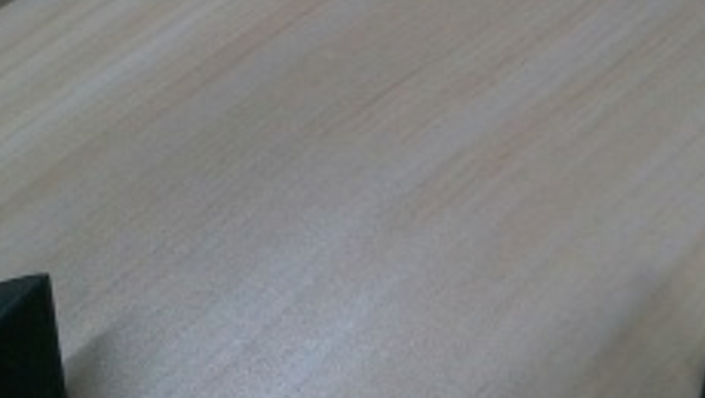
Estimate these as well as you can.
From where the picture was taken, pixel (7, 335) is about 7.3 cm away.
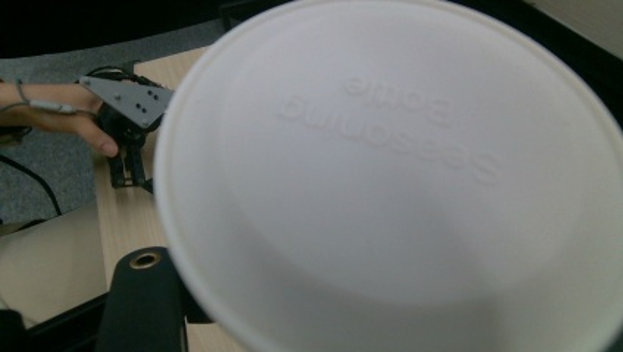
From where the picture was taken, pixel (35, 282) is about 40.2 cm away.
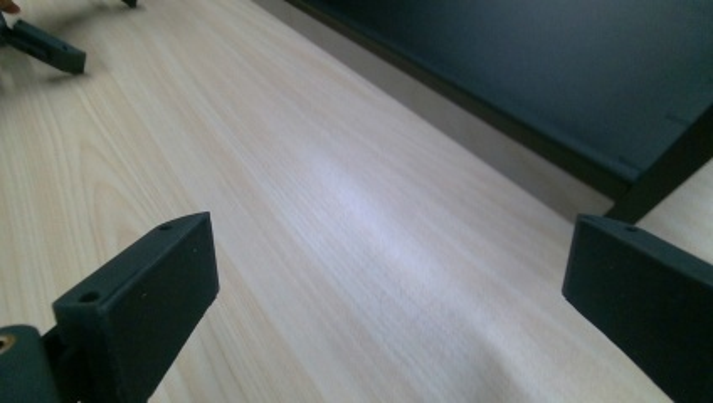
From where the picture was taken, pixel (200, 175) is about 18.2 cm away.
